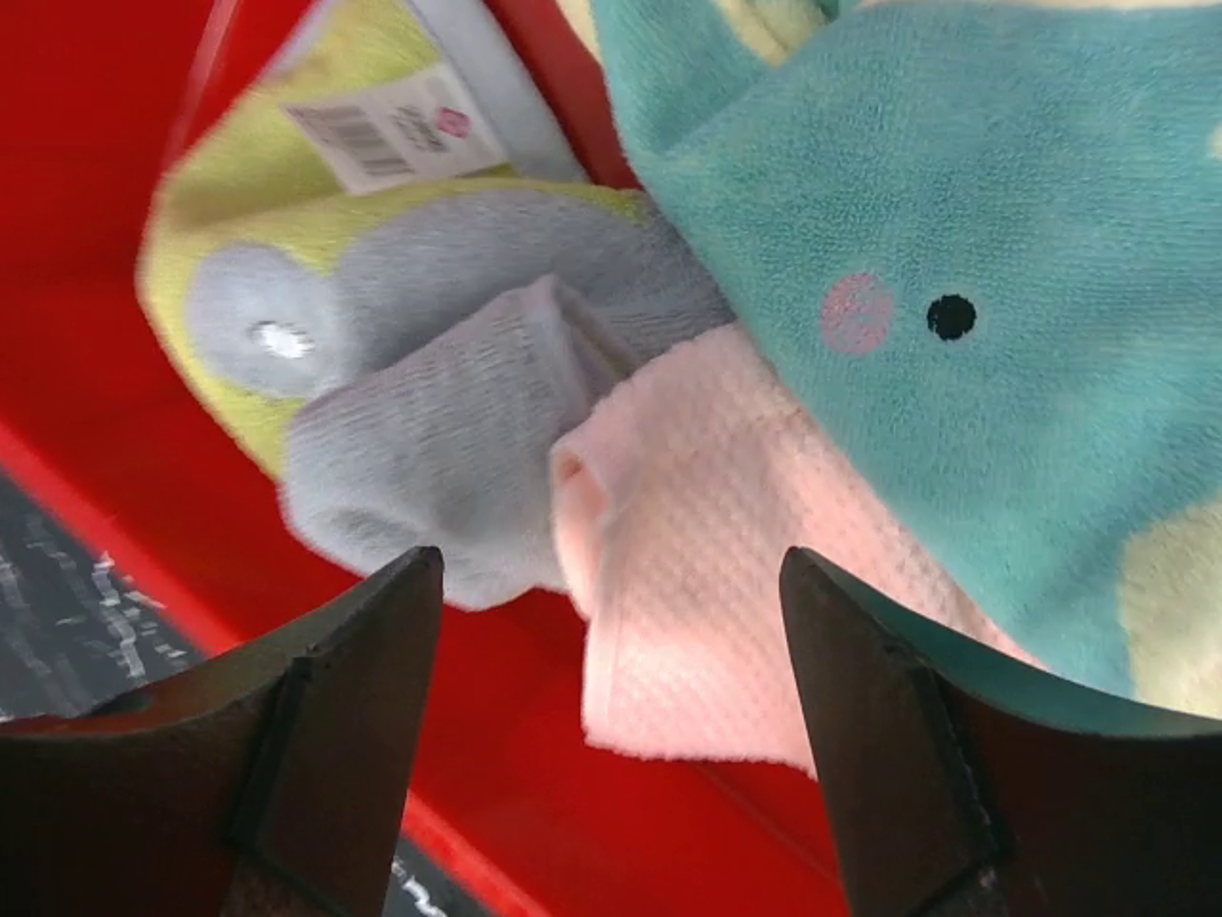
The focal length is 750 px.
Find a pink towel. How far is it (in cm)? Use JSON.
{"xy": [697, 472], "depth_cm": 15.4}
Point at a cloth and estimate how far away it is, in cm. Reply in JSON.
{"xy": [951, 214], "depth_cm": 13.5}
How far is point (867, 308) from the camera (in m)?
0.14
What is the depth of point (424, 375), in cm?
14.1
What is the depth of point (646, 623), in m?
0.17
